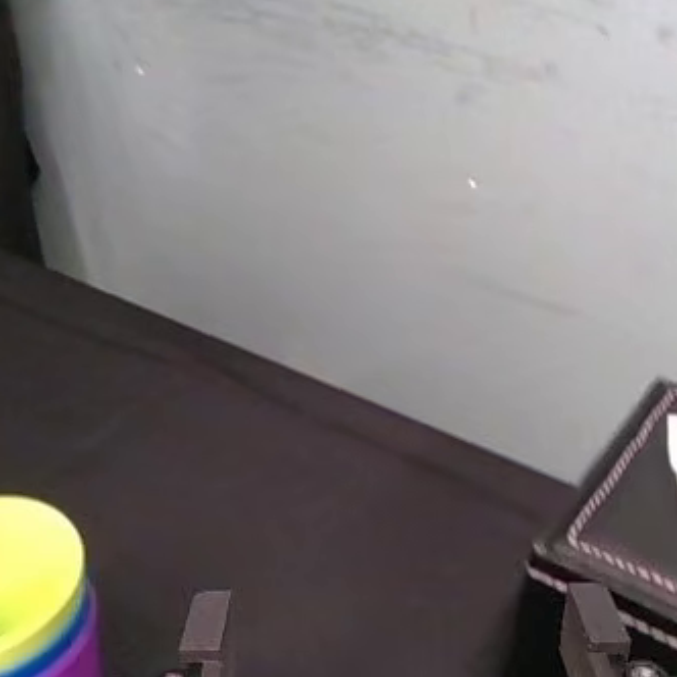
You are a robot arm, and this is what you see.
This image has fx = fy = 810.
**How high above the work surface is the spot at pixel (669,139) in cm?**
10.9 centimeters.

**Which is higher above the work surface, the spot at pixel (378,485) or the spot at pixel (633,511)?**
The spot at pixel (633,511).

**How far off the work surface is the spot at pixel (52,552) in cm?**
9.3 centimeters.

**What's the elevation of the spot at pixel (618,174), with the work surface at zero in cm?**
7.6 centimeters.

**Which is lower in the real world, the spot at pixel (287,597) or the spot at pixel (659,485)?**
The spot at pixel (287,597).

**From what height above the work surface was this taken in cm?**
28.9 centimeters.

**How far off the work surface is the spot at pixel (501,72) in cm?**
13.1 centimeters.

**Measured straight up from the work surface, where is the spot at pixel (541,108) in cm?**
11.1 centimeters.

